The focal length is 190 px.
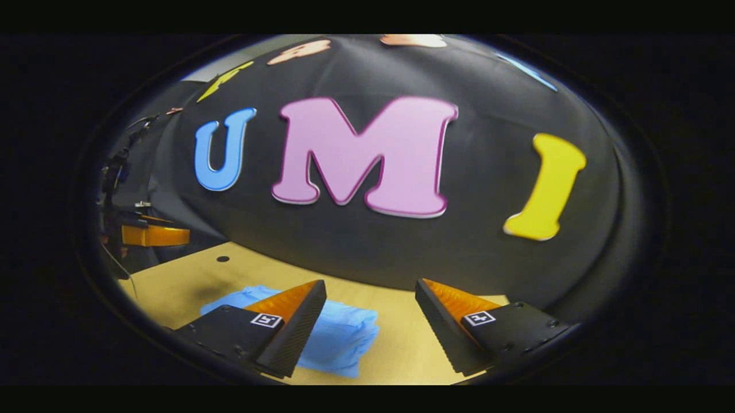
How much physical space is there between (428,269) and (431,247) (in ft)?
0.236

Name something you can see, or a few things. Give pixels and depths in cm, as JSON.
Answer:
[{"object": "shirt", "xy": [339, 338], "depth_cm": 31.4}]

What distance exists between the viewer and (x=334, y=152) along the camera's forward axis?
357mm

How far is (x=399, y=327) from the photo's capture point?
375 mm

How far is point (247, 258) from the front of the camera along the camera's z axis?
0.583 meters

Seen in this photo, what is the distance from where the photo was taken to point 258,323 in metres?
0.061

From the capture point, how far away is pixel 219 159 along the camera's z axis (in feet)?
1.384

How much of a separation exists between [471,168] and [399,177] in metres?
0.145

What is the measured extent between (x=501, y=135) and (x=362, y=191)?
32.4 centimetres

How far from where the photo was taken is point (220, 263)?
49.7 centimetres

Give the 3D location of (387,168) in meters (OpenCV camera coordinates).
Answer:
(0.036, -0.093, 0.344)

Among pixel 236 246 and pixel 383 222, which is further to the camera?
pixel 236 246

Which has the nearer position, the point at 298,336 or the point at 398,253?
the point at 298,336

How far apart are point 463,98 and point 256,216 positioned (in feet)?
2.028

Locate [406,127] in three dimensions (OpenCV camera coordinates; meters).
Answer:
(0.072, -0.180, 0.309)

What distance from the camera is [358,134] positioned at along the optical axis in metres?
0.340

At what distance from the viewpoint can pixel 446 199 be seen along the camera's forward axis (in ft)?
1.117
